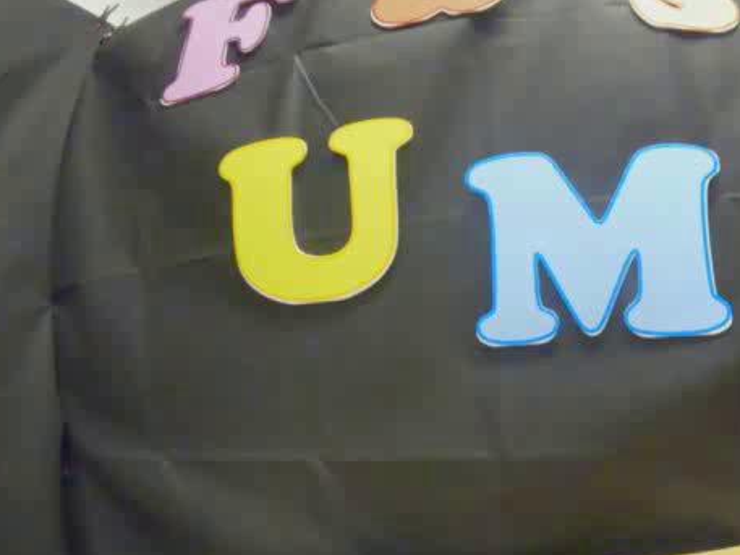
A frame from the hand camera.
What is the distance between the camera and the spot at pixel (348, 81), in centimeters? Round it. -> About 75 cm.
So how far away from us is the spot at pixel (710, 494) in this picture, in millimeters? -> It's about 578 mm away.
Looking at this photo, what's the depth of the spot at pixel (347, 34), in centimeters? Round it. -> Around 76 cm.
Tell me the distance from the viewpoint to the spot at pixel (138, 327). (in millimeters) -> Depth: 872 mm.
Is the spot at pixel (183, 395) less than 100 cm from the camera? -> Yes.
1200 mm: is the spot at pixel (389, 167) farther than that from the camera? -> No.
